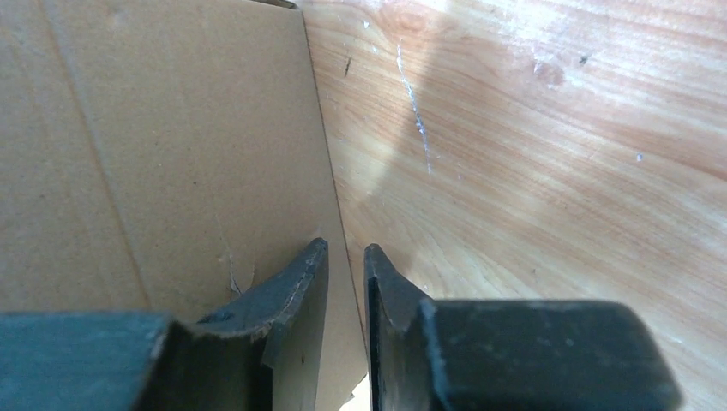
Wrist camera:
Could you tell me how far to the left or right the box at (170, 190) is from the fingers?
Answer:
Compared with the fingertips, the box at (170, 190) sits off to the side by 5.2 cm to the left.
